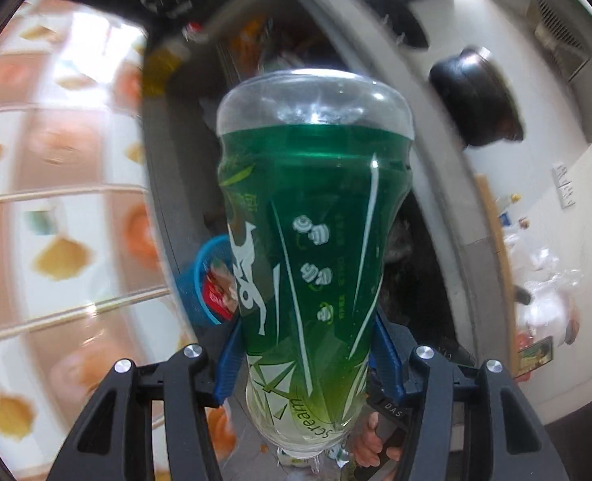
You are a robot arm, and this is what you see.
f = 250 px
shallower of the basket at (192, 279) and the green-labelled empty plastic bottle at (313, 234):
The green-labelled empty plastic bottle.
distance from camera to the point at (354, 319):
8 centimeters.
the point at (258, 371) or the point at (149, 198) in front:
The point at (258, 371).
range to the point at (96, 213):
15 centimeters.
the point at (185, 133) depth estimate:
86 centimeters.
deeper object, the point at (482, 224) vs the point at (256, 117):
The point at (482, 224).
